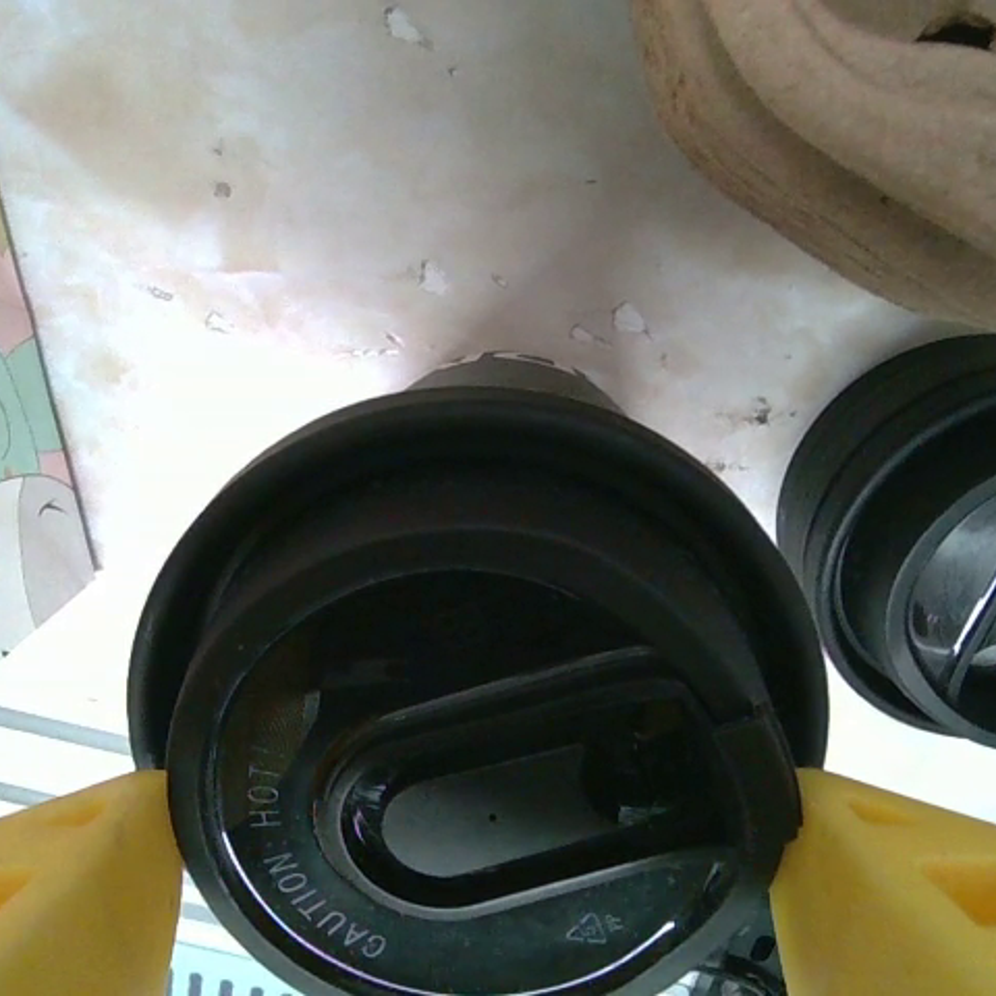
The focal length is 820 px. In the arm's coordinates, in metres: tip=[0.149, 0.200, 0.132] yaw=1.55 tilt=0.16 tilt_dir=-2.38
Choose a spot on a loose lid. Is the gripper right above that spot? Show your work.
Loose lid: pixel (978, 550)
Where the gripper would land: (477, 815)
Gap right in the image ~ 0.092 m
Gap up in the image ~ 0.002 m
Image right, in the arm's axes = (cos(yaw), sin(yaw)) = (cos(1.55), sin(1.55)) = (0.021, 1.000)
Image up, in the arm's axes = (-sin(yaw), cos(yaw)) = (-1.000, 0.021)
Move = gap right * image right + gap up * image up = 0.092 * (0.021, 1.000) + 0.002 * (-1.000, 0.021) = (0.000, 0.092) m
Goal = tip + move = (0.149, 0.200) + (0.000, 0.092) = (0.149, 0.292) m
Distance to move = sqrt(0.000**2 + 0.092**2) = 0.092 m
Lined up (within 0.02 m)? 0.092 >= 0.02, so no
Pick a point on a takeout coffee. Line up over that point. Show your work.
Takeout coffee: pixel (484, 727)
Where the gripper would land: (477, 815)
Gap right in the image ~ 0.001 m
Gap up in the image ~ 0.014 m
Image right, in the arm's axes = (cos(yaw), sin(yaw)) = (cos(1.55), sin(1.55)) = (0.021, 1.000)
Image up, in the arm's axes = (-sin(yaw), cos(yaw)) = (-1.000, 0.021)
Move = gap right * image right + gap up * image up = 0.001 * (0.021, 1.000) + 0.014 * (-1.000, 0.021) = (-0.014, 0.001) m
Goal = tip + move = (0.149, 0.200) + (-0.014, 0.001) = (0.135, 0.201) m
Distance to move = sqrt((-0.014)**2 + 0.001**2) = 0.014 m
Lined up already (within 0.02 m)? 0.014 < 0.02, so yes
